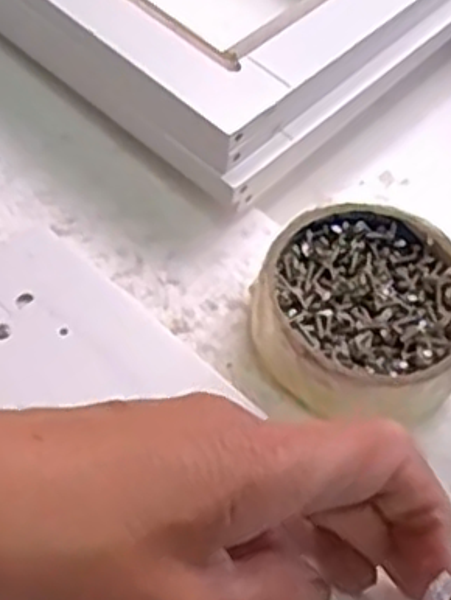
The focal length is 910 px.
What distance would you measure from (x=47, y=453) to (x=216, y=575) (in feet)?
0.186

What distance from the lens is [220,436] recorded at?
0.262 m

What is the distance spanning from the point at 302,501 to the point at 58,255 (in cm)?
17.6

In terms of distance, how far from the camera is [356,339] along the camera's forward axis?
35.2 centimetres

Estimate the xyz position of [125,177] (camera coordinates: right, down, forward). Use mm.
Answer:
(-47, -58, 425)

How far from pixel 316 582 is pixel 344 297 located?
11.7 centimetres

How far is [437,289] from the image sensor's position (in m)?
0.367

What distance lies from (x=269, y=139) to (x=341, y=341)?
101mm

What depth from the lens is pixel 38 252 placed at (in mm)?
385

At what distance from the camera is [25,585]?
0.230 meters

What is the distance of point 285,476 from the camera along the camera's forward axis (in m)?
0.252

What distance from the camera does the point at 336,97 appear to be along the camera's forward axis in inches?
16.61

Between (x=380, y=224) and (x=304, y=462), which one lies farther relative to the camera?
(x=380, y=224)

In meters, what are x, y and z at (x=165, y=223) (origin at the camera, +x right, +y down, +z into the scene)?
(-0.027, -0.035, 0.410)

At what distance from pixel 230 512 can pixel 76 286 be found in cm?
16.0

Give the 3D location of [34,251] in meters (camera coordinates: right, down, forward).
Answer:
(-0.082, -0.021, 0.386)

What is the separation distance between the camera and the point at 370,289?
0.369 m

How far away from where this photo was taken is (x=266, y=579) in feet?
0.889

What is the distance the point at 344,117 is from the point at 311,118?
33mm
